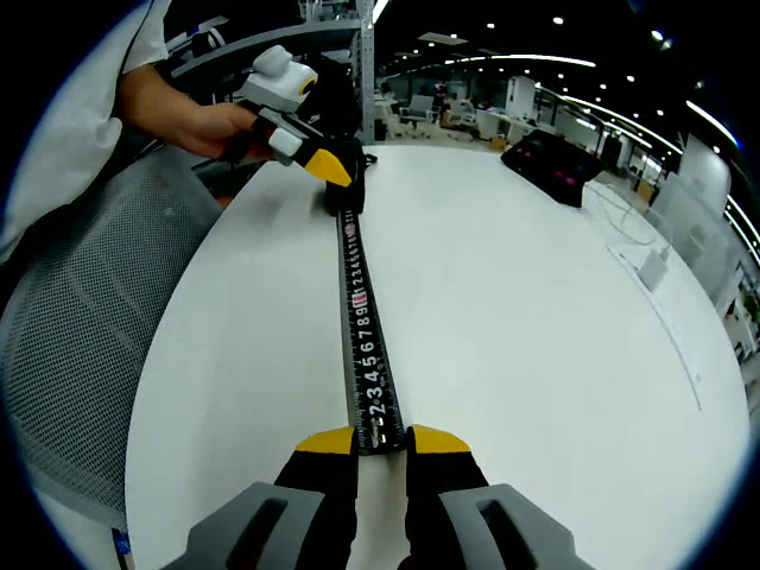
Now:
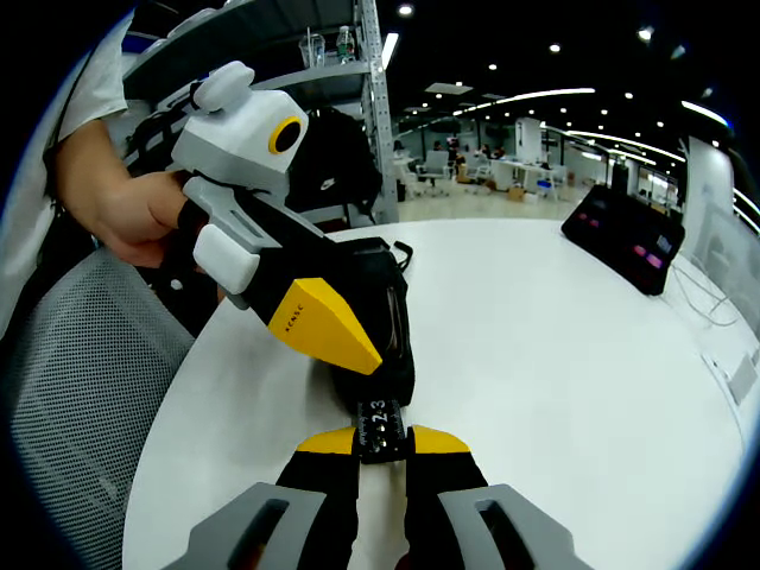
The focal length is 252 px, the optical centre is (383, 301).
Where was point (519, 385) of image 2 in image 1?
[429, 213]
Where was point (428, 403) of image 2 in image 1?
[374, 216]
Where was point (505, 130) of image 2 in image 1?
[497, 84]
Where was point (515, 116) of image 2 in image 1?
[510, 73]
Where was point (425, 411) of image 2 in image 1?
[373, 218]
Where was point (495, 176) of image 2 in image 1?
[480, 125]
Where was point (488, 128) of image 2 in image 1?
[480, 80]
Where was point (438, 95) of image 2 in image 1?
[431, 44]
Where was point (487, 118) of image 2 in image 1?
[480, 70]
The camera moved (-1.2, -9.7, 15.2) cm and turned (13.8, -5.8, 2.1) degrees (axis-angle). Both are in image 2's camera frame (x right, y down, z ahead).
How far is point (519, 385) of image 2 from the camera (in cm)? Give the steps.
Match in image 1: (429, 213)
Lens distortion: too large to triangulate
Depth by eye ≈ 15.1 cm
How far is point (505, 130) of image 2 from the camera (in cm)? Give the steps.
Match in image 1: (497, 84)
Lens distortion: too large to triangulate
Depth by eye ≈ 439.1 cm
